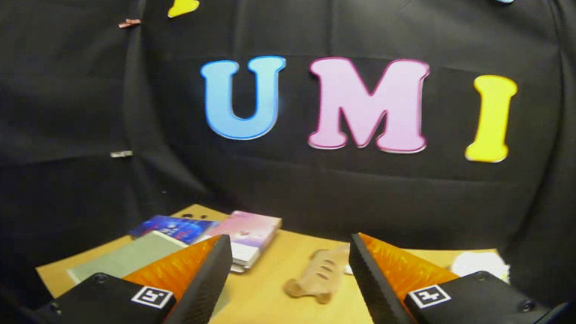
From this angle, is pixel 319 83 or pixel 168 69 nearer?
pixel 319 83

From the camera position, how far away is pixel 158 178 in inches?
43.93

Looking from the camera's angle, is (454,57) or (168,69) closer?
(454,57)

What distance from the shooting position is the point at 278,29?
71.3 cm

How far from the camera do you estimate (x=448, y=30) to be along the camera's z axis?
0.520 m

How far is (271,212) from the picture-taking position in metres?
0.915

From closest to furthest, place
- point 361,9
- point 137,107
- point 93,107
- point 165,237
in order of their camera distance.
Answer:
1. point 165,237
2. point 361,9
3. point 93,107
4. point 137,107

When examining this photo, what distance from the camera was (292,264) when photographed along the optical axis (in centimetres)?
63.4

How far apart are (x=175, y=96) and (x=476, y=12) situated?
3.983 feet

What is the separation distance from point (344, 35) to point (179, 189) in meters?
1.024

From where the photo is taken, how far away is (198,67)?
87.0cm

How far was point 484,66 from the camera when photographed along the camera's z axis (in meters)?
0.511

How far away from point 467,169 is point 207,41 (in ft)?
3.499

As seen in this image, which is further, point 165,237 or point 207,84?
point 207,84

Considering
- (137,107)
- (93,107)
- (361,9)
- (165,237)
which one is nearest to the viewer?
(165,237)

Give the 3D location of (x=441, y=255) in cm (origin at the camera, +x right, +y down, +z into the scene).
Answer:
(44.6, 33.2, 57.9)

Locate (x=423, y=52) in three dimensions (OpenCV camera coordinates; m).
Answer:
(0.397, -0.358, 0.574)

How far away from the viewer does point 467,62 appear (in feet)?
1.736

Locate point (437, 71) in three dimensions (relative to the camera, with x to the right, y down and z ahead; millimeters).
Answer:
(435, -289, 575)

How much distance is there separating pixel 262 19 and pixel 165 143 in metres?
0.760

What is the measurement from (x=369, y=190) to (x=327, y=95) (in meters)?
0.364

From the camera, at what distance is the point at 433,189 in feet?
2.193

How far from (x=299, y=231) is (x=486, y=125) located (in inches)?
30.05
